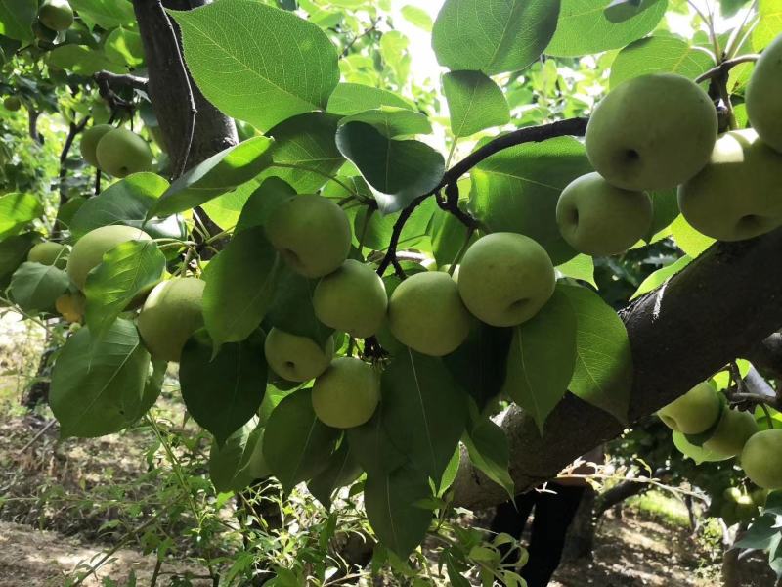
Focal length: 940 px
Looking at the picture, what's the actual width of the green pear located at (652,132)? 7.2 cm.
Determine the distance from the green pear located at (652,132) to the green leaf located at (543,359). 14.7 cm.
How long is it, the green leaf located at (543,359)? 8.7 cm.
